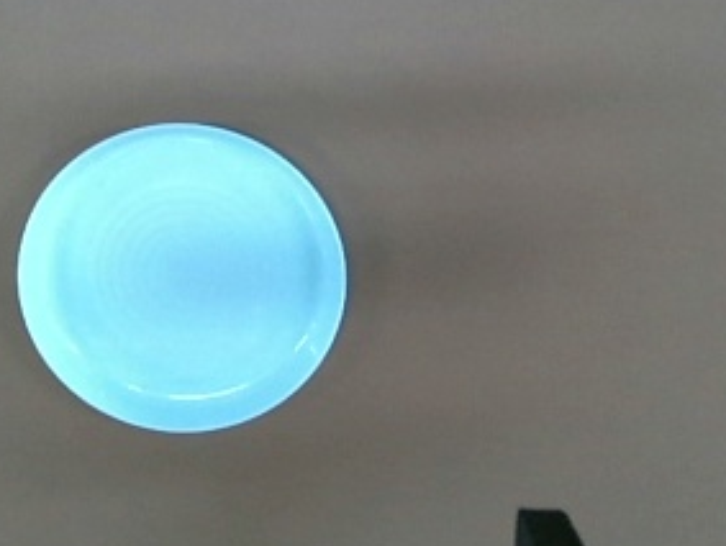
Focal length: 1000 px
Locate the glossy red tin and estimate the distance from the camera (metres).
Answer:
There isn't a glossy red tin in this view.
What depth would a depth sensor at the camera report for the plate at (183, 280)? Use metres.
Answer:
Depth: 0.580 m.
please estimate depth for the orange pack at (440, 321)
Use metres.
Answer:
The camera can't see the orange pack from here.
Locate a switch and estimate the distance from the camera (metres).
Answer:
There isn't a switch in this view.
